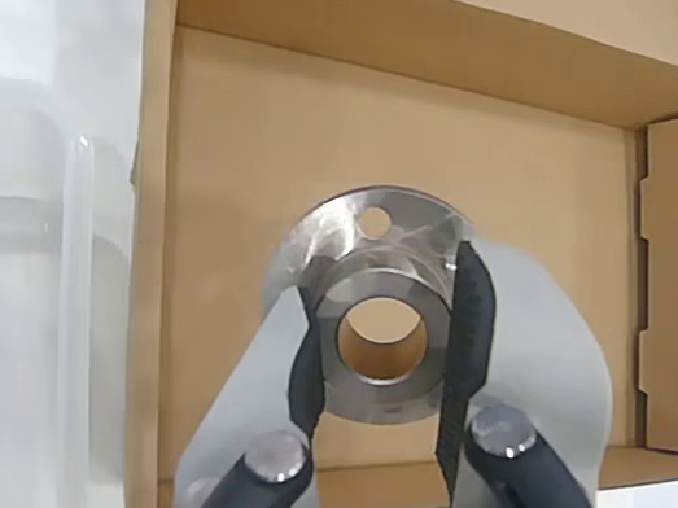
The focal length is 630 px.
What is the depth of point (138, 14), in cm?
27.9
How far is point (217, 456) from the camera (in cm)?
8.7
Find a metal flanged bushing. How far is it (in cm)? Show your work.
Pixel: (371, 244)
Endpoints: (339, 415), (379, 187)
Span in the image = √((379 − 339)² + (415 − 187)²) = 231 px
Physical span ≈ 4.8 cm
Distance = focal length × physical span ÷ span in the image = 630 × 4.8 ÷ 231 = 13.1 cm
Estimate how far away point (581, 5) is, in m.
0.305
